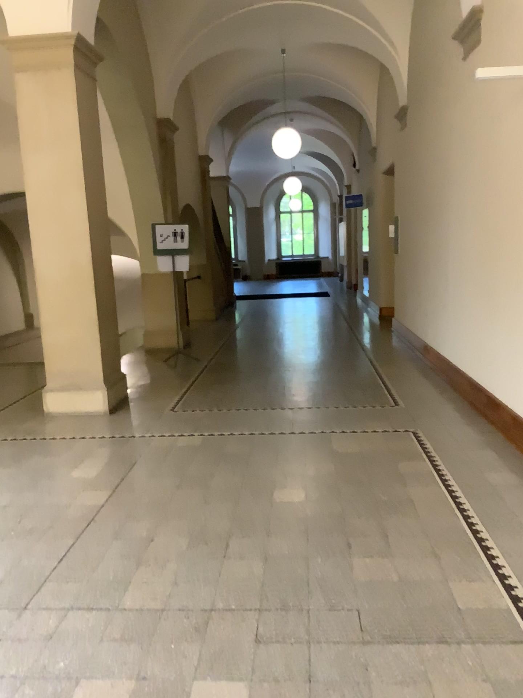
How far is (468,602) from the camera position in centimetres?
237

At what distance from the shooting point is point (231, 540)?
2.95 meters

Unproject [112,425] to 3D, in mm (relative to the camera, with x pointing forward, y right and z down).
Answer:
(4996, -1273, 719)

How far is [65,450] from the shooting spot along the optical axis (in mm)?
4398

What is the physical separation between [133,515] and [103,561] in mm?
489

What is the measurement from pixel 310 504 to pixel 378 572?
0.75 metres

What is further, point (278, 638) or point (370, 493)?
point (370, 493)

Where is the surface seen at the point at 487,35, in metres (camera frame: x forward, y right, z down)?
(4.38, 1.71, -2.29)

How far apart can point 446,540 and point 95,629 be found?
1.68 metres

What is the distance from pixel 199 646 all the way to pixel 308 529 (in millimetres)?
993

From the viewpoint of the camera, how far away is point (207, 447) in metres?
4.36

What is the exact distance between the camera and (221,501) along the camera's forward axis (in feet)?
11.2

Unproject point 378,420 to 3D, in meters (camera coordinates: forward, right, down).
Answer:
(4.72, 0.96, 0.64)

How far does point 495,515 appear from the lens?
304 centimetres

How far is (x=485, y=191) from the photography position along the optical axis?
183 inches

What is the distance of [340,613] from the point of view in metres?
2.33

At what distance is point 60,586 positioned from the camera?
2.59 meters

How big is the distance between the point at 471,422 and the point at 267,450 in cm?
163

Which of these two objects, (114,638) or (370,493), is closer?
(114,638)

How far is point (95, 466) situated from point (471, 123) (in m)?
4.07
